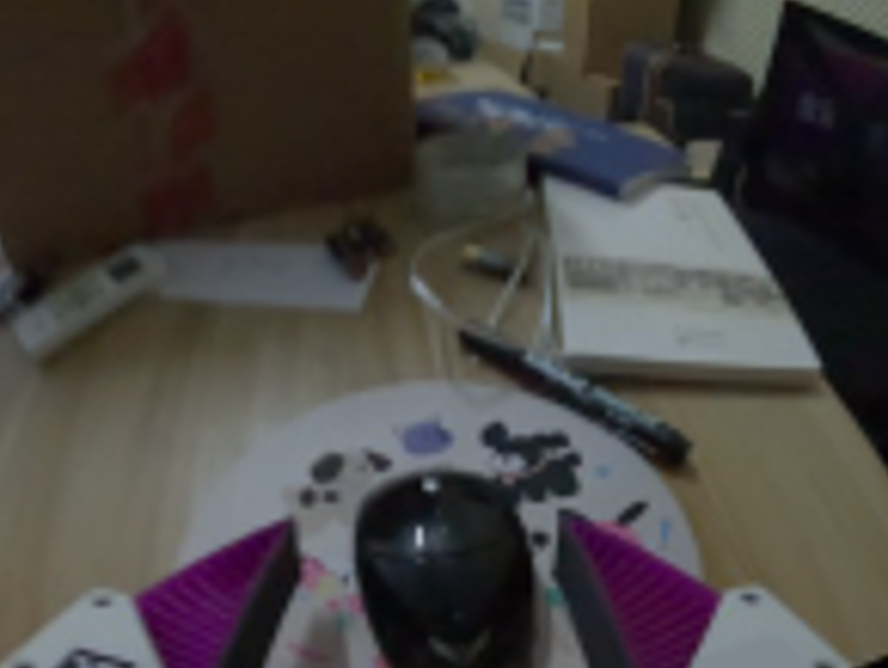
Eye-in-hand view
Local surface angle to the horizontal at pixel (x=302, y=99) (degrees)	89
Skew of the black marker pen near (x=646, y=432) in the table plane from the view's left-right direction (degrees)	41
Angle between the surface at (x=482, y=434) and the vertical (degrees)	88
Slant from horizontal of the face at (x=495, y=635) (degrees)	61
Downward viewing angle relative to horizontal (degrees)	41
